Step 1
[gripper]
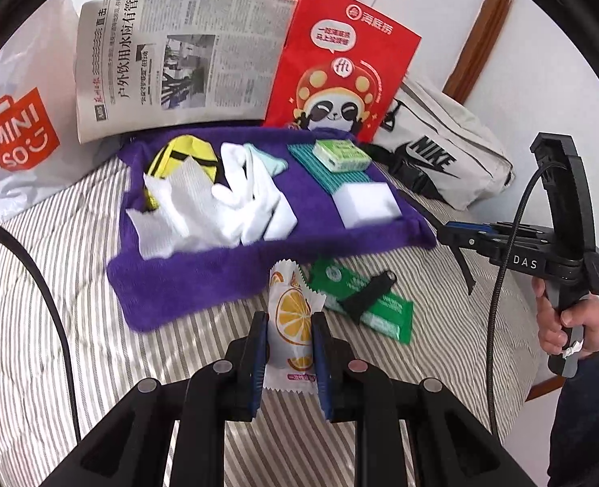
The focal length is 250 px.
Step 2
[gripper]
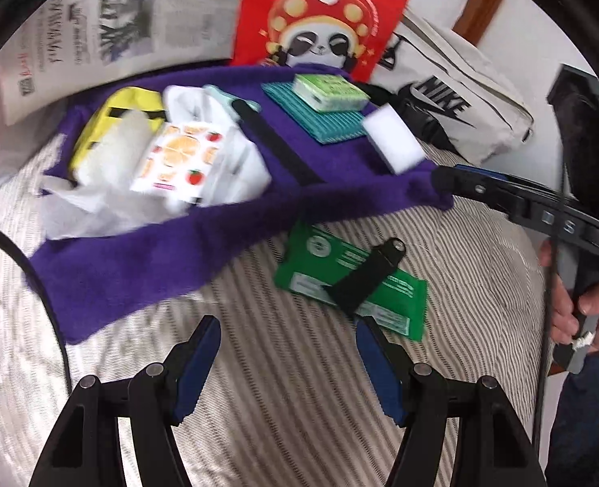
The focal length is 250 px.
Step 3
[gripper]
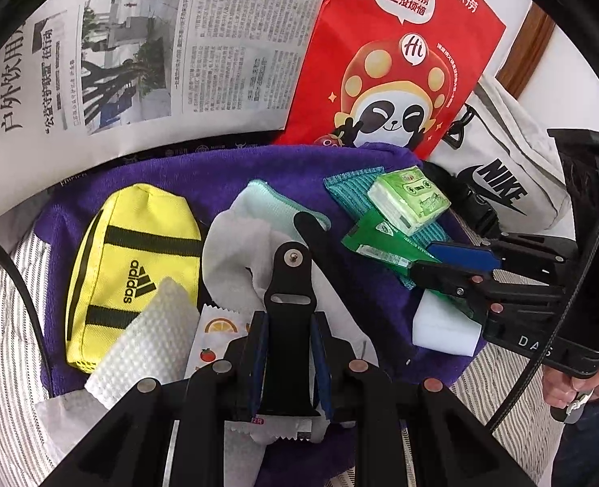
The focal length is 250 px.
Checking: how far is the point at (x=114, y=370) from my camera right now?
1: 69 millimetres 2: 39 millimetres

1

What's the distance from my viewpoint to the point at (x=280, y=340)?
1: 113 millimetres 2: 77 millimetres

1

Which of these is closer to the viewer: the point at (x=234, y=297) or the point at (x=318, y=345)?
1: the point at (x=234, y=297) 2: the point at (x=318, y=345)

2

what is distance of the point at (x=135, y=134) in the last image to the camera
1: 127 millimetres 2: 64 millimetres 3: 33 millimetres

1

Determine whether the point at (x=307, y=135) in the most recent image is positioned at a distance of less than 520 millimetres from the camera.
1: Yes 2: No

1

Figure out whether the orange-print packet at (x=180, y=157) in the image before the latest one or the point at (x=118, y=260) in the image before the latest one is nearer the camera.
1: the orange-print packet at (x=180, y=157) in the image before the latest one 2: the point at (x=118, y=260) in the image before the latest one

2

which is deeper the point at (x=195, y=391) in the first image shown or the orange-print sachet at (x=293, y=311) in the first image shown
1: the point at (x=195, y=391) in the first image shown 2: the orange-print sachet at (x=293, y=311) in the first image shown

2

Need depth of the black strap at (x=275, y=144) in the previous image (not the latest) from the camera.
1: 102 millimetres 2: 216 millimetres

2

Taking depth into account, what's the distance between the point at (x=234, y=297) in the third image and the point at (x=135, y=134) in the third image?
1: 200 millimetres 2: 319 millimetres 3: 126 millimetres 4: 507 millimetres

3

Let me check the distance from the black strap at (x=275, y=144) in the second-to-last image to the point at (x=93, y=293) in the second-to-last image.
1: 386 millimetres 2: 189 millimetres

2

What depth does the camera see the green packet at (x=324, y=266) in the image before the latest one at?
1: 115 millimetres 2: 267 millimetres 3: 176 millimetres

3

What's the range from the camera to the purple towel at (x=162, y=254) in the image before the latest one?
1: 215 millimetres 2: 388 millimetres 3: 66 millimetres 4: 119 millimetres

4

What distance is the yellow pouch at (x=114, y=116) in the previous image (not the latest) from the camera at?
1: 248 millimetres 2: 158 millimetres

2

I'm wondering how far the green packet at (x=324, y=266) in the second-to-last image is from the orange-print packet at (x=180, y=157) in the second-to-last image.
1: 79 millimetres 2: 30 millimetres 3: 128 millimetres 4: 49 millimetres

3

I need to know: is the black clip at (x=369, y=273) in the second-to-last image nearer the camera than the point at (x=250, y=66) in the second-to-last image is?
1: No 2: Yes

2

